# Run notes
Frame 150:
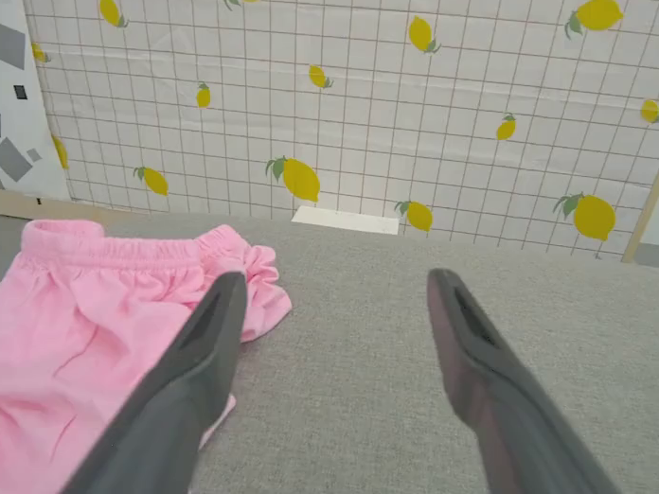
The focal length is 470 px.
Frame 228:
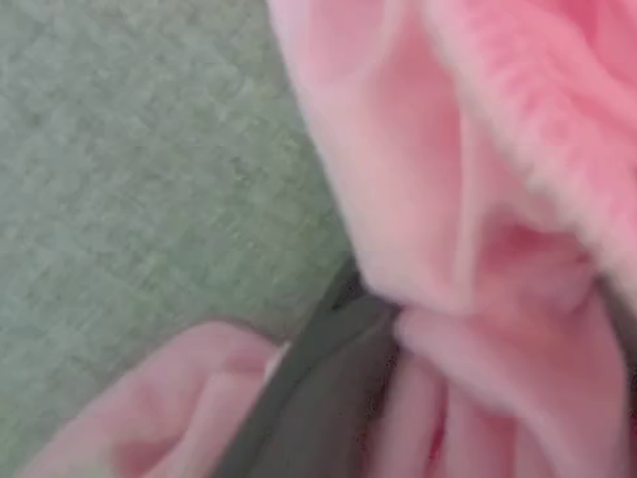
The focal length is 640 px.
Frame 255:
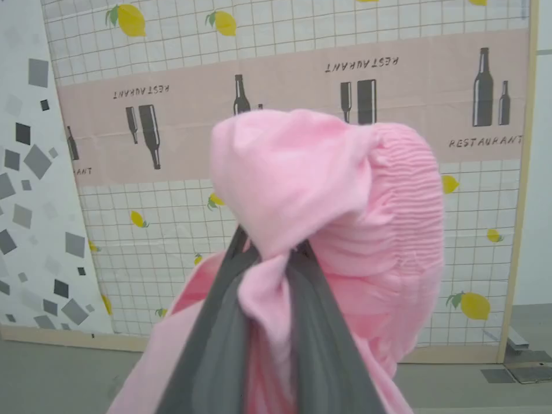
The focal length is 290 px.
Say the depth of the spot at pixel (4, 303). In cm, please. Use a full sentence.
The depth of the spot at pixel (4, 303) is 101.6 centimeters.
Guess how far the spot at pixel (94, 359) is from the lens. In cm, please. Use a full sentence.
Relative to the camera, the spot at pixel (94, 359) sits at a depth of 98.8 centimeters.
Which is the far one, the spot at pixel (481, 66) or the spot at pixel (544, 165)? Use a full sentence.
Of the spot at pixel (481, 66) and the spot at pixel (544, 165), the camera is farther from the spot at pixel (544, 165).
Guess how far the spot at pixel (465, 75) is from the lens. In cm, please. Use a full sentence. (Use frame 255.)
The camera sees the spot at pixel (465, 75) at a depth of 68.0 centimeters.
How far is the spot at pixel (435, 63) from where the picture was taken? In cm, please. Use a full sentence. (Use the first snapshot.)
The distance from the camera to the spot at pixel (435, 63) comes out to 82.5 centimeters.
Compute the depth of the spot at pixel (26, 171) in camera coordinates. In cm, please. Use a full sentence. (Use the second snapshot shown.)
The photo places the spot at pixel (26, 171) at a depth of 10.6 centimeters.
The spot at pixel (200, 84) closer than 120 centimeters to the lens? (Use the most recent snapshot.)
yes
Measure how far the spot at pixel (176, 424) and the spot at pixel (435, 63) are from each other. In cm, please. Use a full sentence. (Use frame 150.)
A straight line from the spot at pixel (176, 424) to the spot at pixel (435, 63) would be 86.1 centimeters long.
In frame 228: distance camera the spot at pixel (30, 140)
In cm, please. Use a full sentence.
The spot at pixel (30, 140) is at a depth of 10.6 centimeters.
